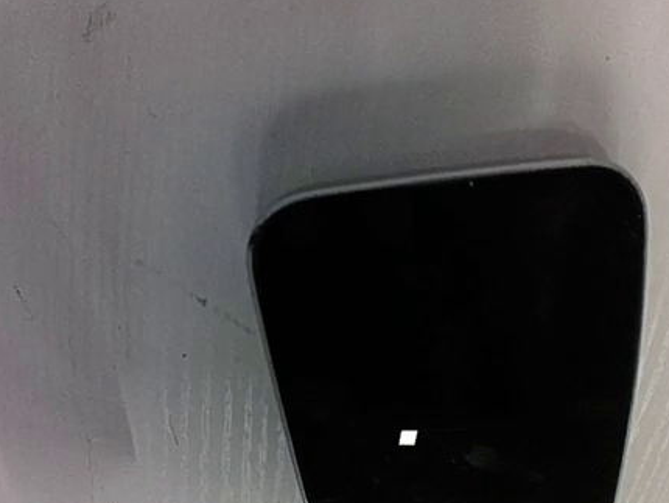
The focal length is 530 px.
Distance (the spot at (260, 299), the phone near (453, 368)) = 3.7 cm
the spot at (254, 415) depth (from camera) = 10.4 cm
depth to the phone near (453, 368) = 9.3 cm
the spot at (403, 84) depth (from camera) = 8.7 cm
the spot at (283, 28) depth from viewpoint = 8.5 cm
